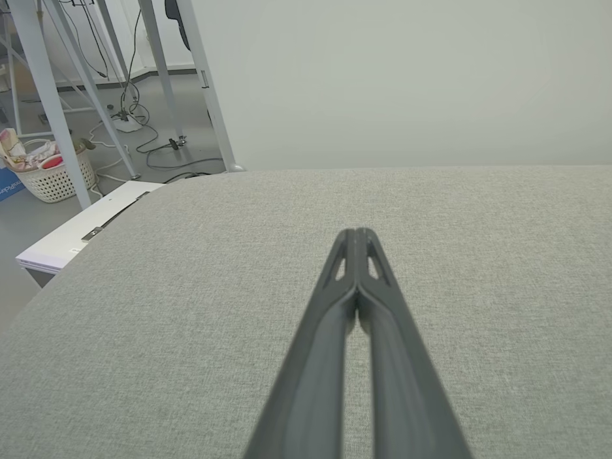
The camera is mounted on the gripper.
Along the viewing direction, how far away is pixel [211, 284]?
30.4 cm.
Pixel [89, 447] to pixel [112, 103], how far?
249.2 cm.
What is the distance between the camera and pixel [89, 447]?
21.5 cm.
